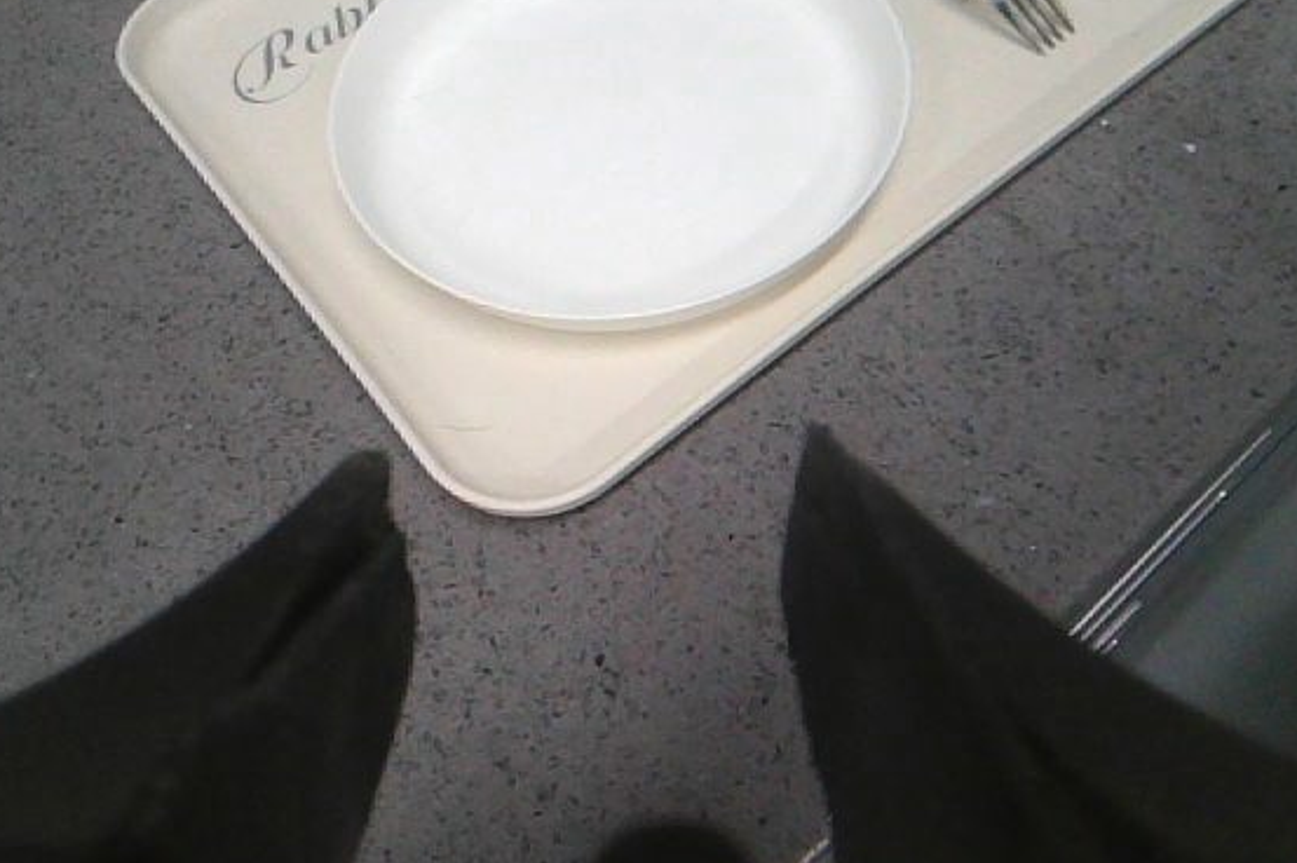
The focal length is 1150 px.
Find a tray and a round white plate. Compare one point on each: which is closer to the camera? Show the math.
Tray: at (524, 416), depth ~ 31.6 cm
Round white plate: at (622, 104), depth ~ 37.9 cm
Compare the depths: 31.6 < 37.9
Closer: tray
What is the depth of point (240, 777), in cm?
7.3
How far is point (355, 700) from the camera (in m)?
0.095
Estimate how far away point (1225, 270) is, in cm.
31.8
